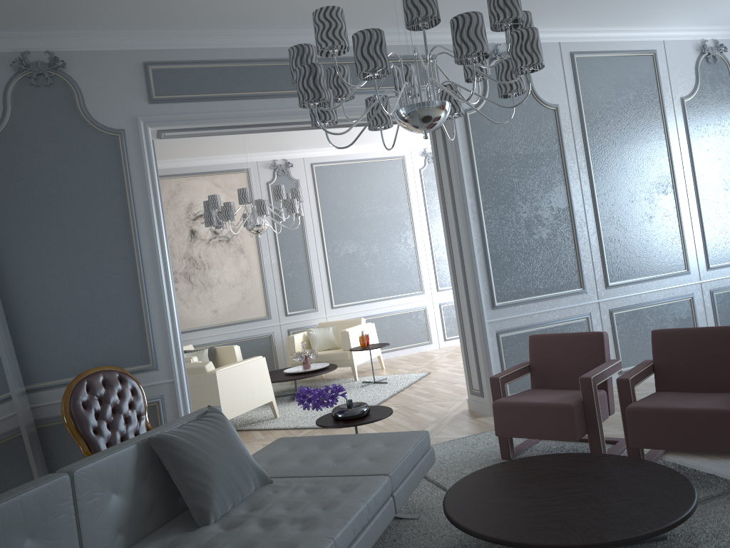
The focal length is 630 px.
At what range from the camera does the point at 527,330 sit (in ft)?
15.1

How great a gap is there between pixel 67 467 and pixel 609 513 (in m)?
1.72

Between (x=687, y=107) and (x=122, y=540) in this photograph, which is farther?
(x=687, y=107)

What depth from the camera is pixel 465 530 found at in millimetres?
2110

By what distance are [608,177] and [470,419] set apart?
85.1 inches

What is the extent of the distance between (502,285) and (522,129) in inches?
46.0

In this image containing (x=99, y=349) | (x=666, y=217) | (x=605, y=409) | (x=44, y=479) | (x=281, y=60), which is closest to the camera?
(x=44, y=479)

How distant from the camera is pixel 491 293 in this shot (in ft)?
14.8

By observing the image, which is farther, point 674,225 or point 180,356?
point 674,225

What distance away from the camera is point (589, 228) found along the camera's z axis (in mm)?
4826

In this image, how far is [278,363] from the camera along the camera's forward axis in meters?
7.63

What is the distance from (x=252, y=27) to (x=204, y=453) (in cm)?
275

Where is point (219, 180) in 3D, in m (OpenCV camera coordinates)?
(-1.74, -0.98, 7.54)

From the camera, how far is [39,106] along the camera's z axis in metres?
3.62

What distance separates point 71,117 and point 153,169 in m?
0.53

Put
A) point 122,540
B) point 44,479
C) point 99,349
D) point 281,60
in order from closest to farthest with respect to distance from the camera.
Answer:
point 44,479 → point 122,540 → point 99,349 → point 281,60

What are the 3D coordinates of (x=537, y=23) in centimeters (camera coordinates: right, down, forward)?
(126, -174, 461)

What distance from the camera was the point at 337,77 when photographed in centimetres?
280

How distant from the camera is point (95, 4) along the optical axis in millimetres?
3356

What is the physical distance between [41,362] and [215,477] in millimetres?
1877

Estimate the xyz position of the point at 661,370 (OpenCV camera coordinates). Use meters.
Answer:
(1.50, 0.54, 3.19)

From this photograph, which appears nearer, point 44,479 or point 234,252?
point 44,479

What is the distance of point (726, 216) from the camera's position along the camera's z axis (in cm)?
528
